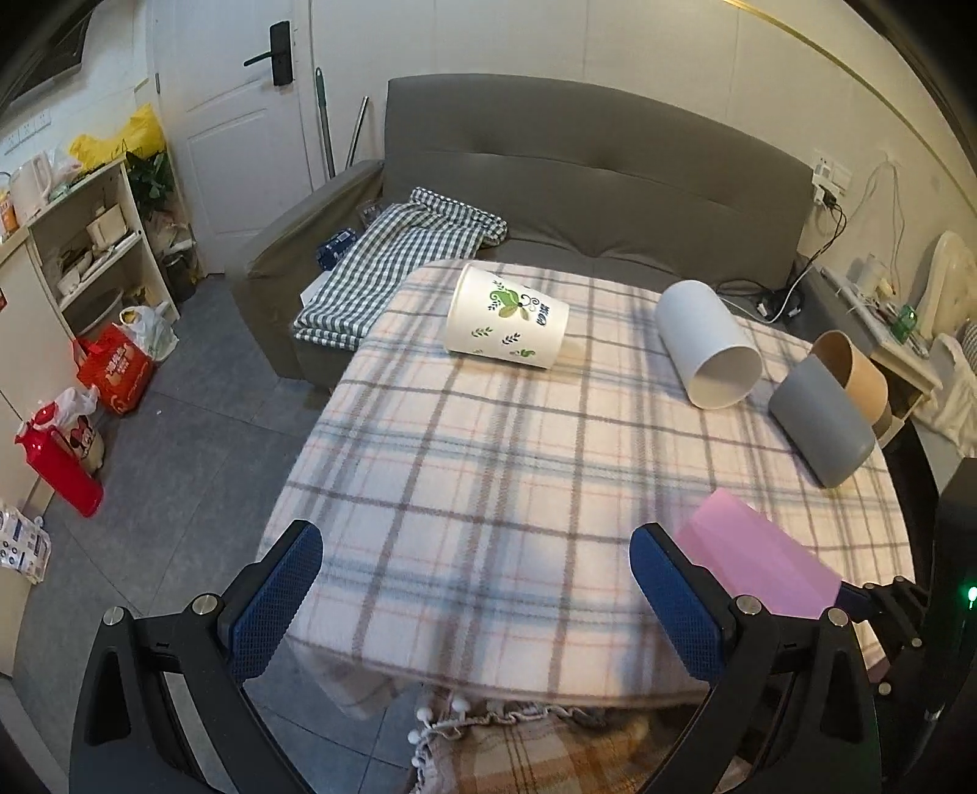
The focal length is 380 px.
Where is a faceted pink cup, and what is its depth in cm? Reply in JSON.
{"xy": [754, 559], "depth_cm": 13.3}
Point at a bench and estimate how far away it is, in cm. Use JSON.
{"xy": [570, 148], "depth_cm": 71.1}
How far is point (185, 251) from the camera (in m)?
1.27
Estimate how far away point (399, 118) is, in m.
0.74
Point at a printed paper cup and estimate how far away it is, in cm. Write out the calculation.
Location: (506, 328)
Endpoints: (449, 305), (564, 334)
Size in the image = sqrt((564 - 449)^2 + (334 - 305)^2) = 119 px
Physical size: about 8.2 cm
Depth = focal length * physical size / size in the image = 380 * 8.2 / 119 = 26.2 cm
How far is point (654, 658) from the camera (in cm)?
15.7
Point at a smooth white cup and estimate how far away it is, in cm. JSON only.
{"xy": [708, 342], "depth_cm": 23.7}
